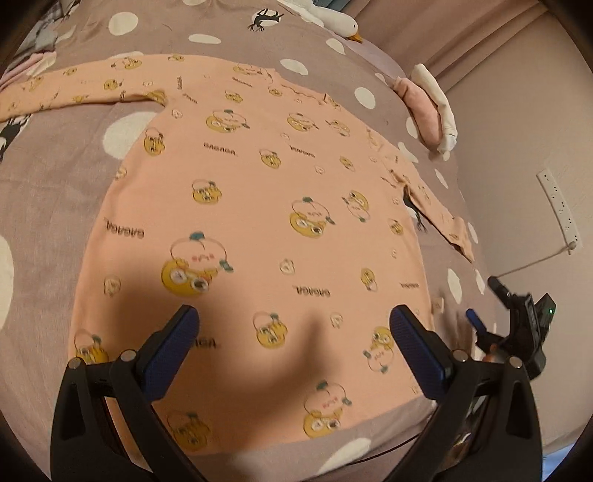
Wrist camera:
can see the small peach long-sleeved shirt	YES
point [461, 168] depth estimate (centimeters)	99
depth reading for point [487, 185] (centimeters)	84
